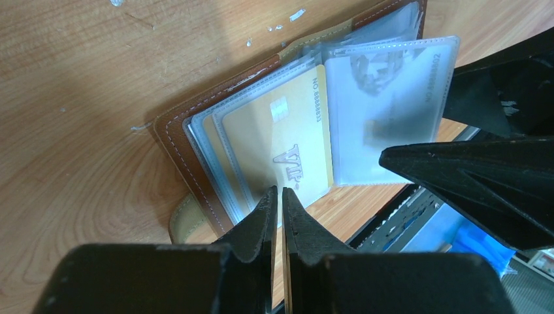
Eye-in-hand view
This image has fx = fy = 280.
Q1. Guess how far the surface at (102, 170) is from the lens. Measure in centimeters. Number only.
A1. 9.9

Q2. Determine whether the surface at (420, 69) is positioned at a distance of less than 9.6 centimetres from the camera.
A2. no

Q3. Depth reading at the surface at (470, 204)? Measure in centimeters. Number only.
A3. 14.2

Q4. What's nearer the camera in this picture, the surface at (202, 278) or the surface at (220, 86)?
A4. surface at (202, 278)

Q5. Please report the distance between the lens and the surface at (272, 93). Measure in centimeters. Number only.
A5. 12.0

